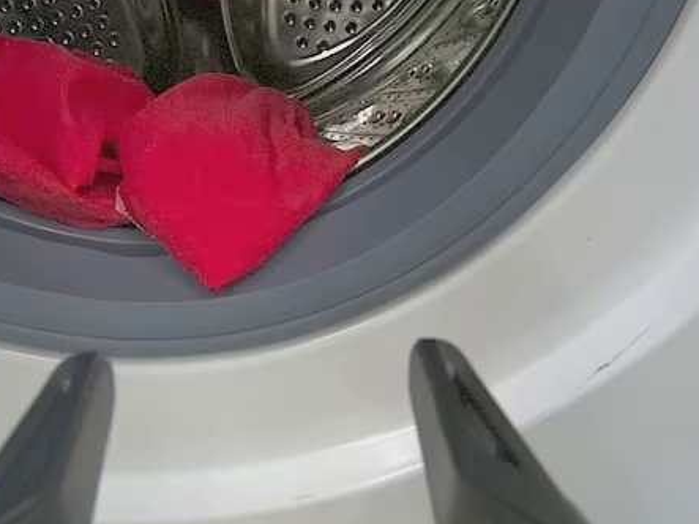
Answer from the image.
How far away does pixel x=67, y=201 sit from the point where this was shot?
28.3 centimetres
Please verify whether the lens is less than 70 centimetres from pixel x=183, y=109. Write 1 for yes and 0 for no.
1
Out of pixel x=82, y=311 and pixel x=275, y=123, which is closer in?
pixel x=82, y=311
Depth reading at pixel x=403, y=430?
32.2 centimetres
